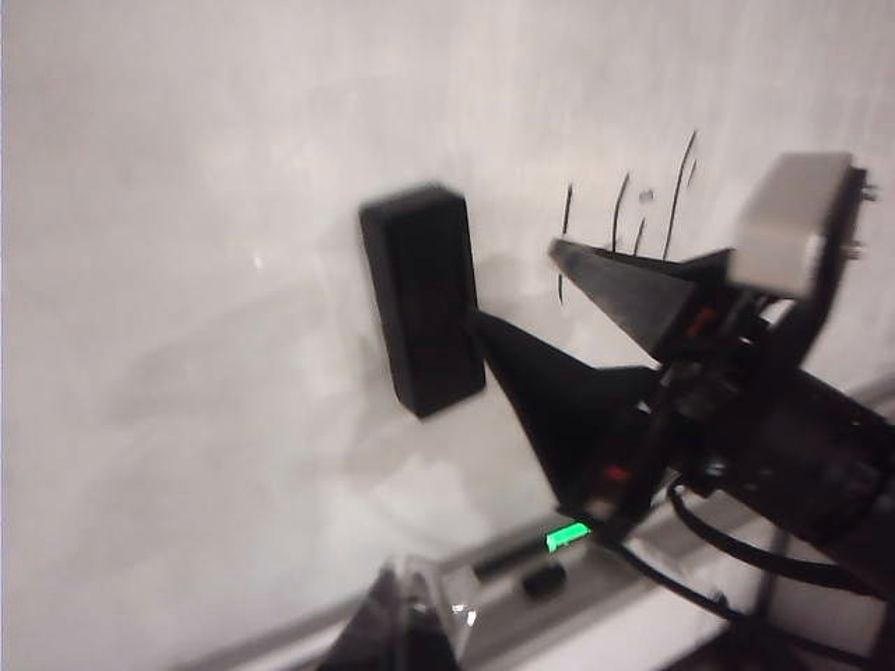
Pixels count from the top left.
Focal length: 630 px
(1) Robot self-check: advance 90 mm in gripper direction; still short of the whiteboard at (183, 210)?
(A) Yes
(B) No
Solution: (A)
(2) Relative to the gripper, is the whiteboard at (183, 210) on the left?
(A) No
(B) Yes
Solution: (B)
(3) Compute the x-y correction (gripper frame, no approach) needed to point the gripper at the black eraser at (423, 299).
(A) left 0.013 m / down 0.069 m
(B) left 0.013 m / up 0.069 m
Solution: (A)
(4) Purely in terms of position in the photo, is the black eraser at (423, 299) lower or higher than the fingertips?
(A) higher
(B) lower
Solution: (A)
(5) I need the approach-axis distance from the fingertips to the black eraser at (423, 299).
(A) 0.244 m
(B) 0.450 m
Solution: (A)
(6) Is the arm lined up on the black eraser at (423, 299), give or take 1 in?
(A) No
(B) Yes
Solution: (A)
